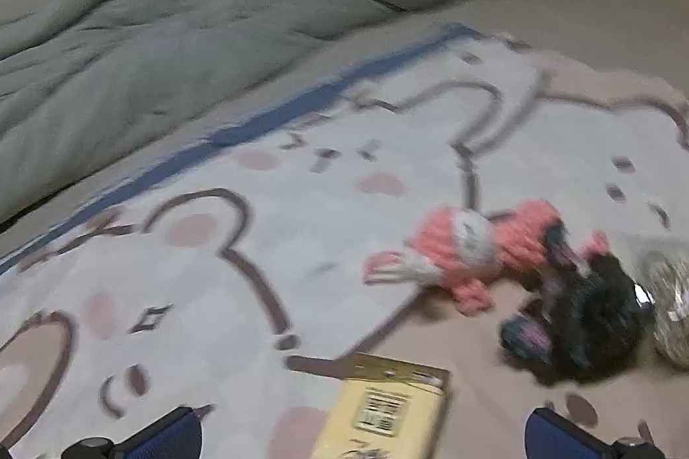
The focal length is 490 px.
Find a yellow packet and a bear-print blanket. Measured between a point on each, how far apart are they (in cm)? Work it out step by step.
Yellow packet: pixel (380, 432), depth ≈ 23.6 cm
Bear-print blanket: pixel (207, 292), depth ≈ 35.3 cm
Gap in the image plane ≈ 14.3 cm
Depth gap = 35.3 - 23.6 = 11.7 cm
Straight-line distance = sqrt(gap in the image plane^2 + depth gap^2) = sqrt(14.3^2 + 11.7^2) = 18.5 cm
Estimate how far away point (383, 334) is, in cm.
31.0
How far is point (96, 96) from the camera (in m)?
0.533
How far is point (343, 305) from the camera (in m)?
0.331
